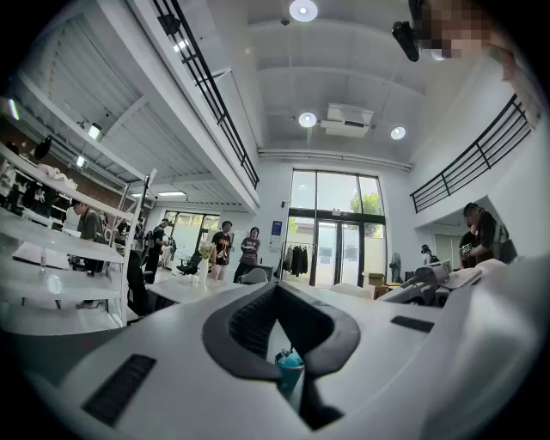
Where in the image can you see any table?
(186, 289)
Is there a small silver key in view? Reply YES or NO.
NO.
